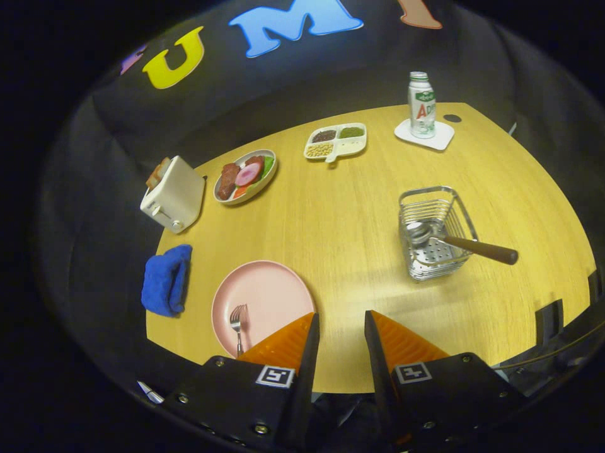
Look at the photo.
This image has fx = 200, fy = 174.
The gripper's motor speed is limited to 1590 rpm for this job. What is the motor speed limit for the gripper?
1590 rpm
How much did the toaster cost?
I can't tell what the toaster cost from a photo.
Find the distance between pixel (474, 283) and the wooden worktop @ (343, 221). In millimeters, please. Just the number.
245
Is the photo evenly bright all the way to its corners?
No, the middle is well lit but the corners are very dark.
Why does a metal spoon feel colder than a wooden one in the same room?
Metal conducts heat away from your hand faster than wood does.
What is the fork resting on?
The fork is resting on the pink plate.
